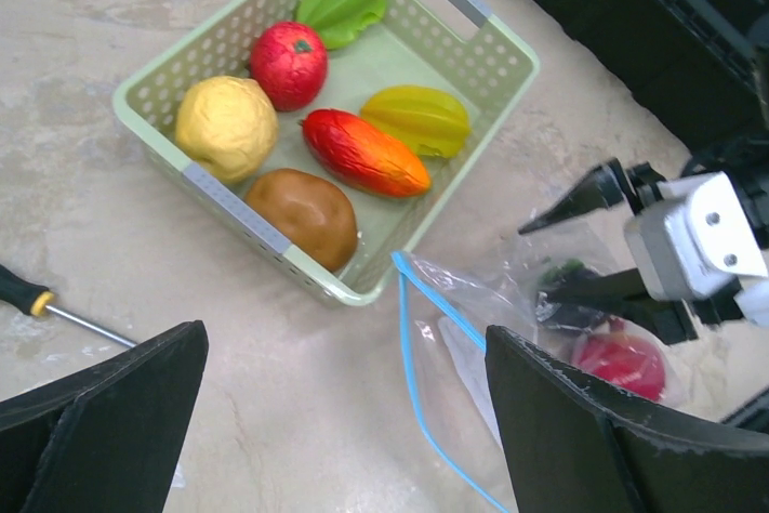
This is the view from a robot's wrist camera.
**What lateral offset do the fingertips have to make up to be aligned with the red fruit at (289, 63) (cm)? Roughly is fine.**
left: 5 cm

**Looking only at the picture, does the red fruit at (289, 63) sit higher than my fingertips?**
yes

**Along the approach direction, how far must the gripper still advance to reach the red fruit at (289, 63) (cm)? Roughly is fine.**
~27 cm

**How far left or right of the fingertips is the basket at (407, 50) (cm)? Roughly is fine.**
right: 5 cm

